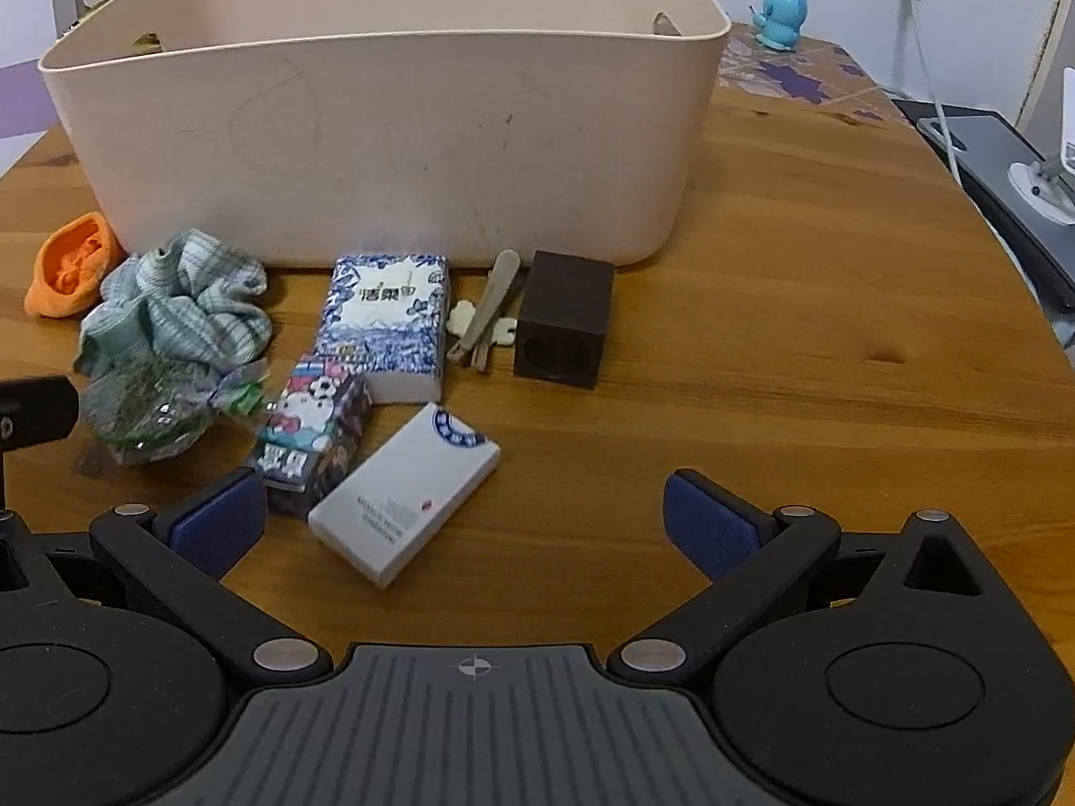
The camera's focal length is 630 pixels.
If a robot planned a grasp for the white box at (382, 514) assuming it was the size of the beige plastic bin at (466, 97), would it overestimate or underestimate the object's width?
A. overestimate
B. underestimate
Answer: A. overestimate
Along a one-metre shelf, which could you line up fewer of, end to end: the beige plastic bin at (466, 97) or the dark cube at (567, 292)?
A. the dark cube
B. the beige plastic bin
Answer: B. the beige plastic bin
